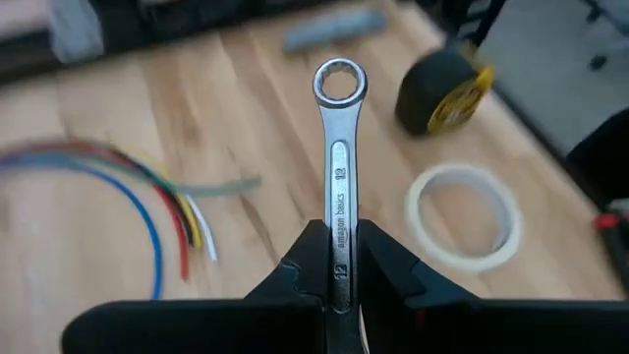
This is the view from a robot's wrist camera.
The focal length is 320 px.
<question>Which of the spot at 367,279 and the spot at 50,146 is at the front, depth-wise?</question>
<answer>In the depth comparison of the spot at 367,279 and the spot at 50,146, the closer one is the spot at 367,279.</answer>
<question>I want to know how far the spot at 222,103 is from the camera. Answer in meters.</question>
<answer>The depth at the spot at 222,103 is 0.350 metres.</answer>
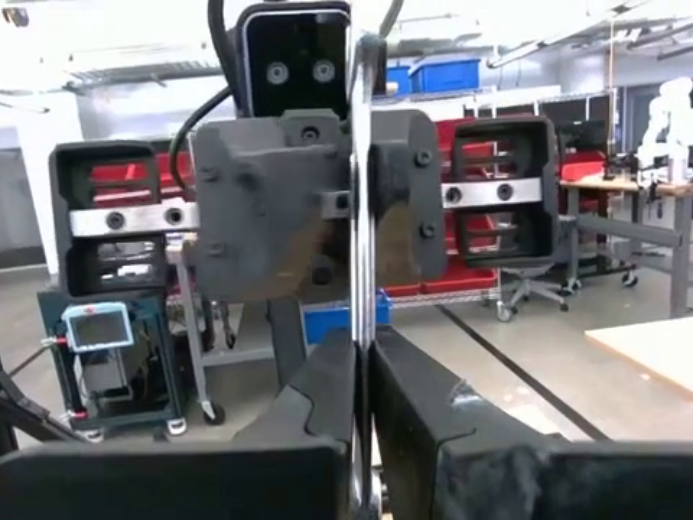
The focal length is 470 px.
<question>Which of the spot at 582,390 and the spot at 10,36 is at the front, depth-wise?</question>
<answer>In the depth comparison of the spot at 582,390 and the spot at 10,36, the closer one is the spot at 582,390.</answer>
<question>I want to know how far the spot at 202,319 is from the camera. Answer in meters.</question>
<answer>The depth at the spot at 202,319 is 2.685 metres.</answer>
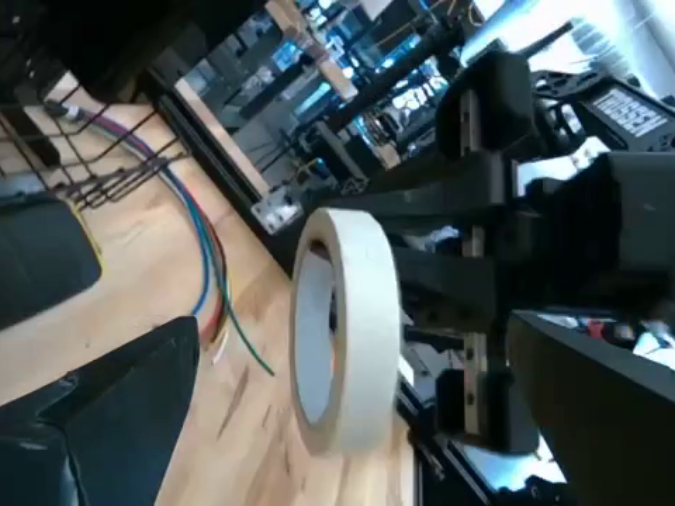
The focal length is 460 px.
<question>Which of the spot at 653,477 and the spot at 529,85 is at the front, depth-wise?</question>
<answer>In the depth comparison of the spot at 653,477 and the spot at 529,85, the closer one is the spot at 653,477.</answer>
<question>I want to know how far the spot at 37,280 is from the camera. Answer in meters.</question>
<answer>The depth at the spot at 37,280 is 0.186 metres.</answer>
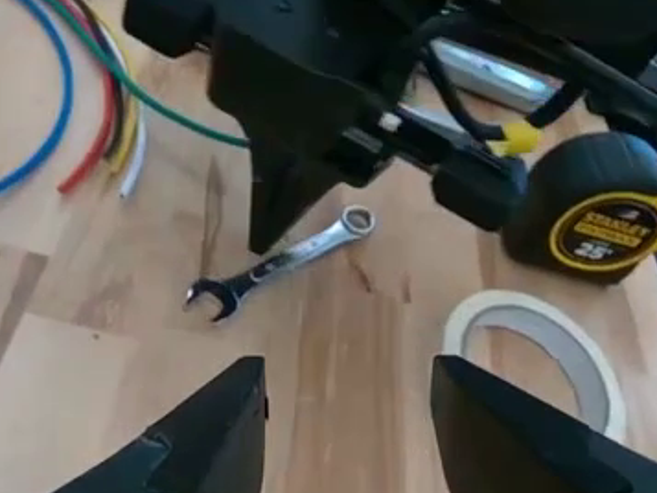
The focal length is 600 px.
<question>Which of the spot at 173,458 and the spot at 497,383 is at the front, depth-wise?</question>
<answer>In the depth comparison of the spot at 173,458 and the spot at 497,383, the closer one is the spot at 173,458.</answer>
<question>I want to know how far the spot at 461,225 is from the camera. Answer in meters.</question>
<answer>The depth at the spot at 461,225 is 0.371 metres.</answer>
